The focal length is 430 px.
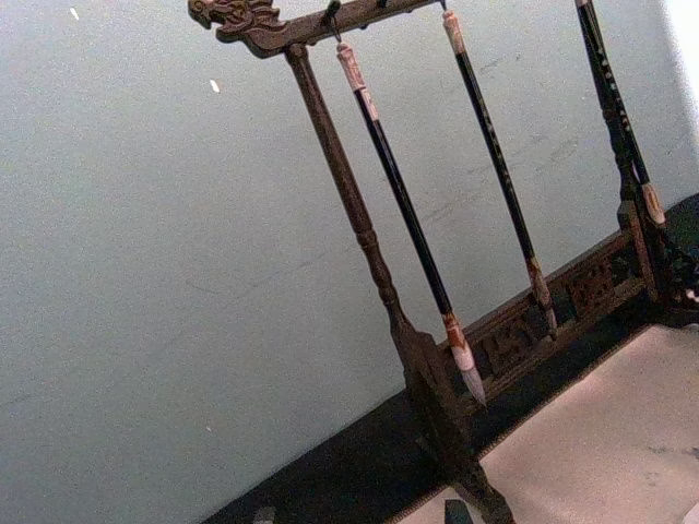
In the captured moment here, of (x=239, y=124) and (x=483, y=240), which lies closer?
(x=239, y=124)

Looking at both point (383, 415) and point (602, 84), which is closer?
point (602, 84)

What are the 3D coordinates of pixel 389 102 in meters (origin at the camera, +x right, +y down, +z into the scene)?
(0.037, -0.148, 0.415)

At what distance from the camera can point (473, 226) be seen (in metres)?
0.467

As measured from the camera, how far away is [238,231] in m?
0.384

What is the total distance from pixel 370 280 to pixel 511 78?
0.264 metres

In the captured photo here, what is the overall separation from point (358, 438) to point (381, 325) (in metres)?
0.111

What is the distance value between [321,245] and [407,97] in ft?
0.549

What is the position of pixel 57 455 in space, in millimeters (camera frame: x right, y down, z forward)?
(-247, 169, 359)

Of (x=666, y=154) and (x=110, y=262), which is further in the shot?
(x=666, y=154)

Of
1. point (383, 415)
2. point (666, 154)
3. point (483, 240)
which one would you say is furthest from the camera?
point (666, 154)

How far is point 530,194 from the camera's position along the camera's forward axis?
1.598 ft

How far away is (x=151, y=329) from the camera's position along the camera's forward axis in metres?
0.370

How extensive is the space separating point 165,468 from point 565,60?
59.0 centimetres

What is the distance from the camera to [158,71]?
1.126ft

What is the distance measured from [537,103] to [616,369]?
288mm

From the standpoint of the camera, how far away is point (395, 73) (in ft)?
1.354

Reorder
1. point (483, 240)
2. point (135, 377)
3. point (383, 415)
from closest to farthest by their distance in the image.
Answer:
point (135, 377) < point (383, 415) < point (483, 240)

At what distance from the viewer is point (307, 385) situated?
0.427m

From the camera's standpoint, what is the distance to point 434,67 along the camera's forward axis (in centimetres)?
42.5

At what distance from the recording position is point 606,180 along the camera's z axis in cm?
52.2

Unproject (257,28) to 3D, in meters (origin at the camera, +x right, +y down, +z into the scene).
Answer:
(-0.051, -0.122, 0.230)

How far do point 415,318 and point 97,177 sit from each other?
1.053ft
